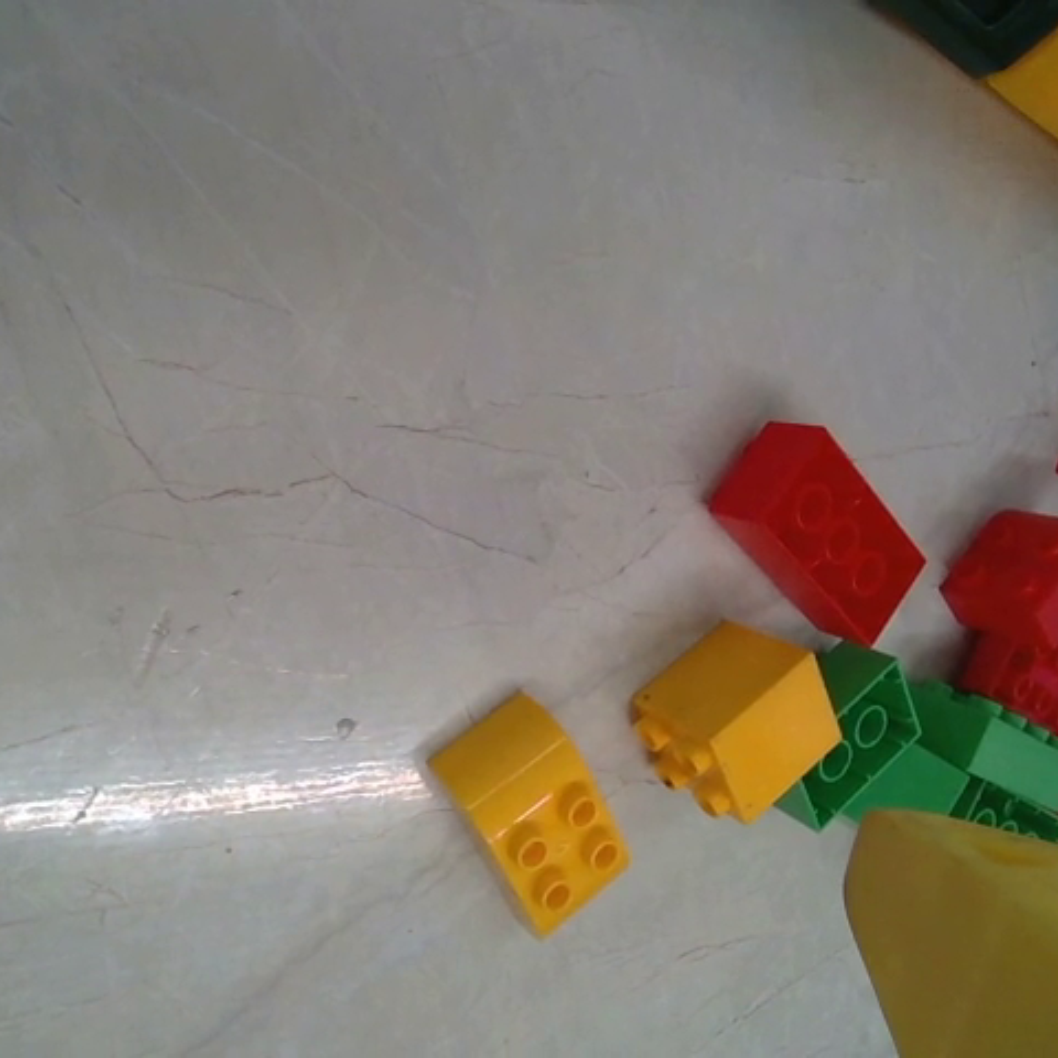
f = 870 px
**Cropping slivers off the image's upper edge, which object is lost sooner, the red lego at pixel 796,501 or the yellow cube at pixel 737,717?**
the red lego

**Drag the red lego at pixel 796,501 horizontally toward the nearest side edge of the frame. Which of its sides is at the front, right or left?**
right

